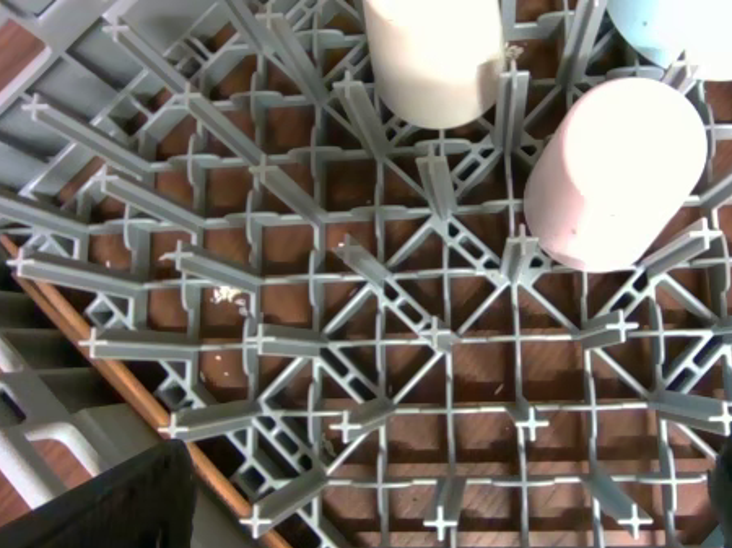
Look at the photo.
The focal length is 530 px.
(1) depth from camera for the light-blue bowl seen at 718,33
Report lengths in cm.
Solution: It's roughly 24.5 cm from the lens.
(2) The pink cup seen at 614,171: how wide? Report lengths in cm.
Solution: Best guess: 5.9 cm.
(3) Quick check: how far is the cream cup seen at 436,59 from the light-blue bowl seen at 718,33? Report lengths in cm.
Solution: I get 13.2 cm.
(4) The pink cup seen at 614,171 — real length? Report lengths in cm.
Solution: I'd say 9.4 cm.
